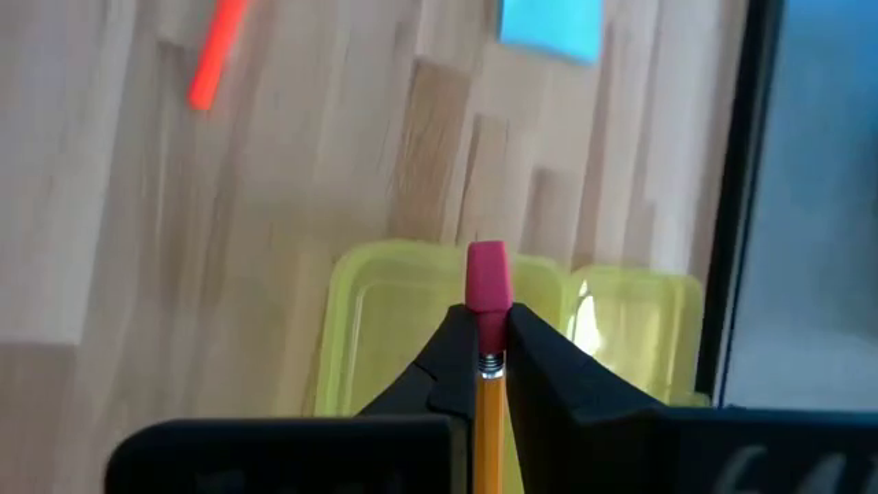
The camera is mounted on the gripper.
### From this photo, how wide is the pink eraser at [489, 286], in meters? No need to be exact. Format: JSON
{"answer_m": 0.01}

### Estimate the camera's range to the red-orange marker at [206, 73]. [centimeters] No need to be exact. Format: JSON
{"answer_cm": 21}

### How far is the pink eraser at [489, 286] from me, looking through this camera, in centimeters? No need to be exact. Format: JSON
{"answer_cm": 10}

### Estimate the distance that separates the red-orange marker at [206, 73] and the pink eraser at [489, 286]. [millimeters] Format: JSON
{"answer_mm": 187}

